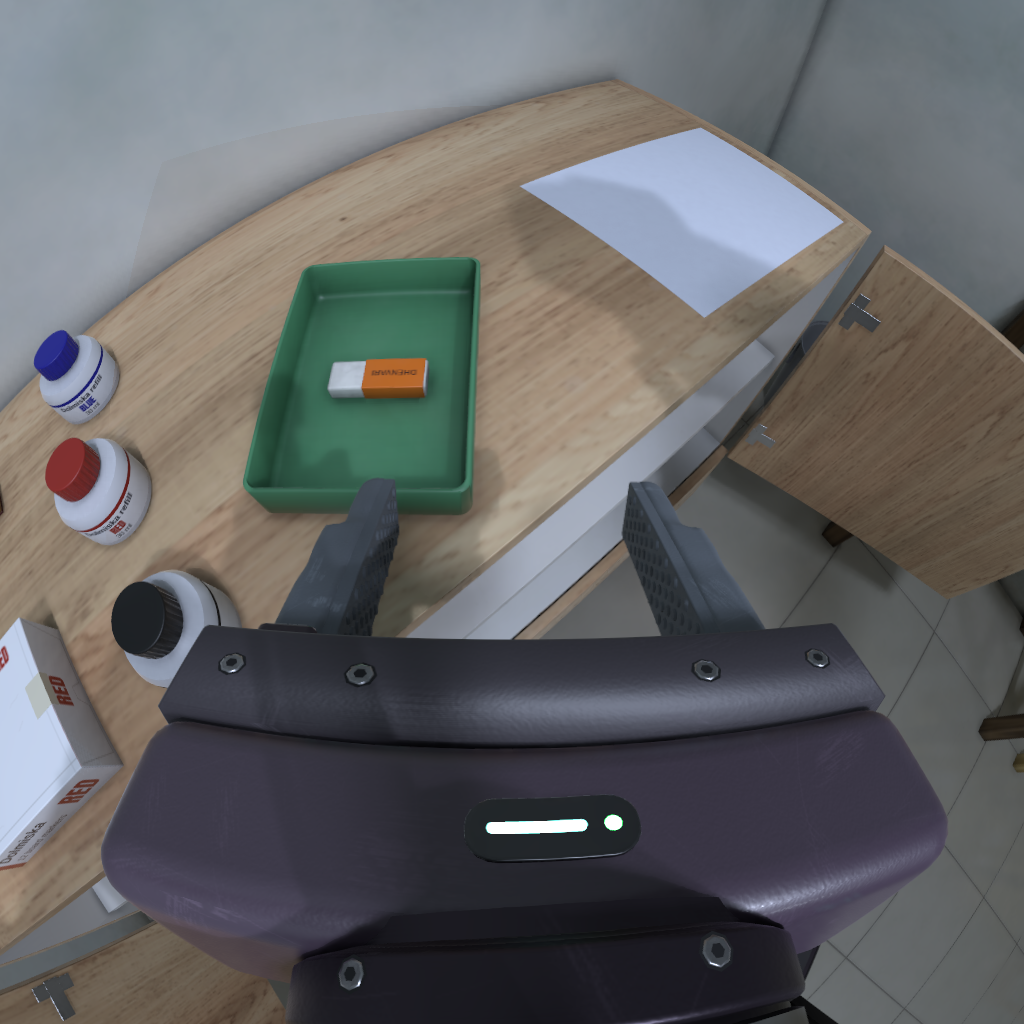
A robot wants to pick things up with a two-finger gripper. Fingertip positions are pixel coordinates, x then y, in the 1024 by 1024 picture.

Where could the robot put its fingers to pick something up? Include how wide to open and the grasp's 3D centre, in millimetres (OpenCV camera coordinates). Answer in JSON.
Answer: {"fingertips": [[57, 529], [139, 442]], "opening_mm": 81, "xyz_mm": [-261, -16, 251]}

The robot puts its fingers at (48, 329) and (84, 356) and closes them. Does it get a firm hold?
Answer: No

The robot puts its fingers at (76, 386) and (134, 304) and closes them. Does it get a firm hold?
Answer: No

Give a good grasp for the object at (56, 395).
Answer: [[40, 418], [108, 331]]

